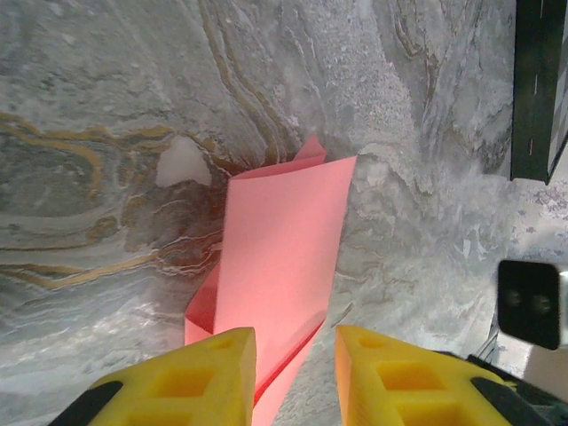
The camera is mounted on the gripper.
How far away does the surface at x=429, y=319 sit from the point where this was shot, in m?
Close to 0.348 m.
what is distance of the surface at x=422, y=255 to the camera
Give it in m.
About 0.299 m from the camera.
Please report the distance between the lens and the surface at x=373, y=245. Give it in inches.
9.2 in or so.
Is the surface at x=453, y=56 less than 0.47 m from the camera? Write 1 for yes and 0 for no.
1
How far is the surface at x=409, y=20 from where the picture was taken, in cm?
It's roughly 20.9 cm from the lens.
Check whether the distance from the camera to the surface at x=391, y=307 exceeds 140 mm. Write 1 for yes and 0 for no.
1
